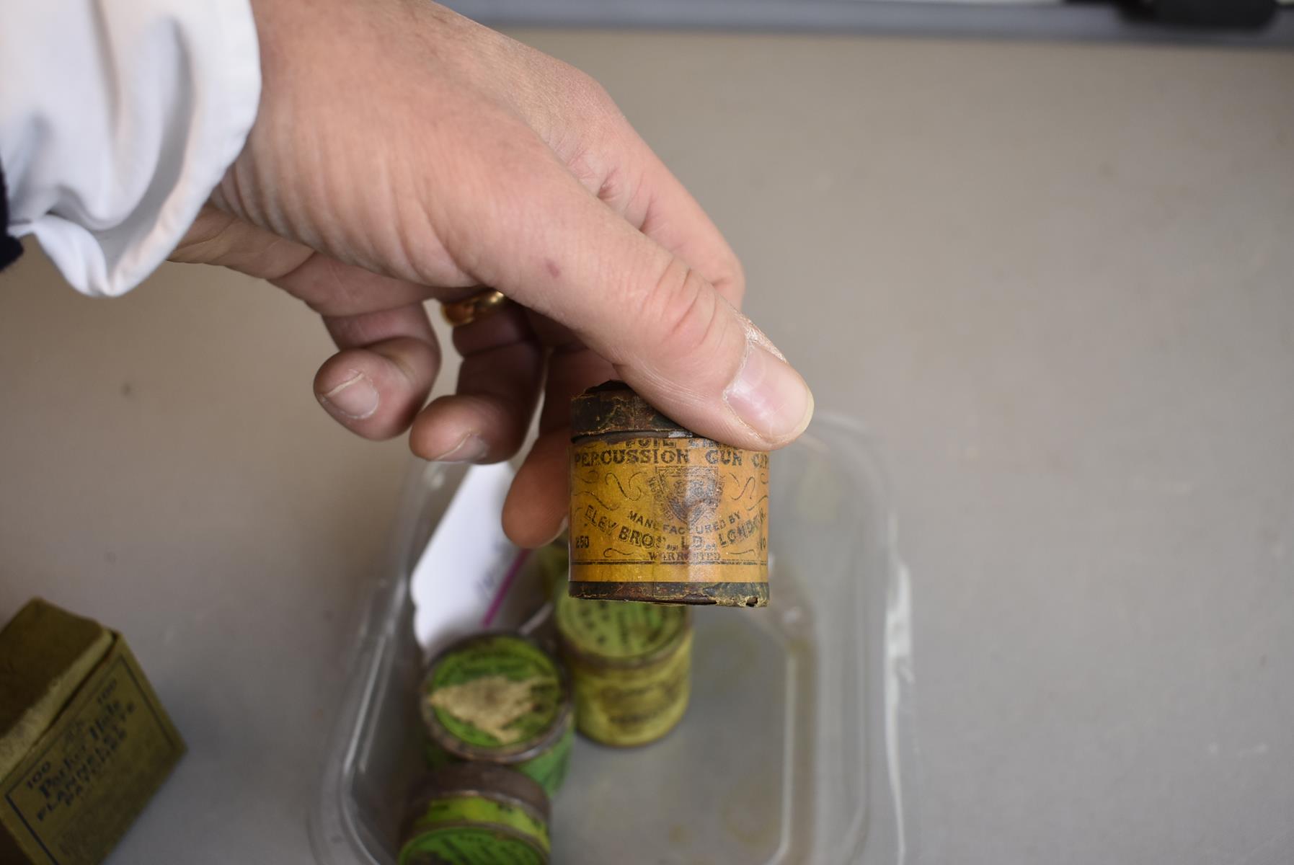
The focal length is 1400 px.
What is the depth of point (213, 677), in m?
0.312
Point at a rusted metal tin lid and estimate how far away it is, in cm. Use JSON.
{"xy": [618, 413], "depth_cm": 25.1}
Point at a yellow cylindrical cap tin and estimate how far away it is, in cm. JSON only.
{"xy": [662, 508], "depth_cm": 24.9}
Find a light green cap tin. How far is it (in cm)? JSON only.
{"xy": [499, 706], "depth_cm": 30.4}
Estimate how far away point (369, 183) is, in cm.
22.9
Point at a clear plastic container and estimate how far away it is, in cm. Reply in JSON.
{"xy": [740, 726], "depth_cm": 32.5}
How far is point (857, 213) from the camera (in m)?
0.405
